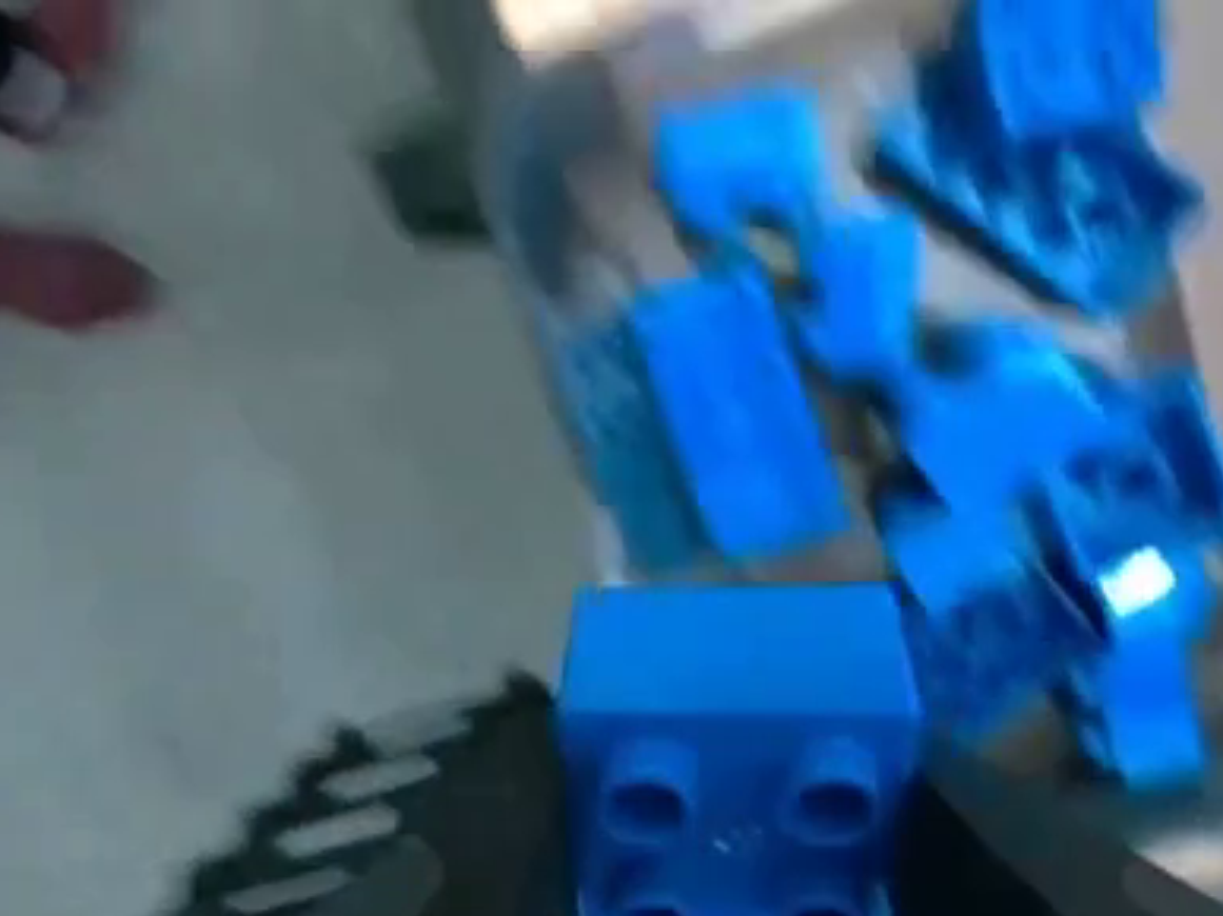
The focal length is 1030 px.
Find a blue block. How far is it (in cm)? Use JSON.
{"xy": [737, 772], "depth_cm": 8.9}
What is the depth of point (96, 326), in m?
1.109
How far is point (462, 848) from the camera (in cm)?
7.1
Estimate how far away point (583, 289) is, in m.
0.240
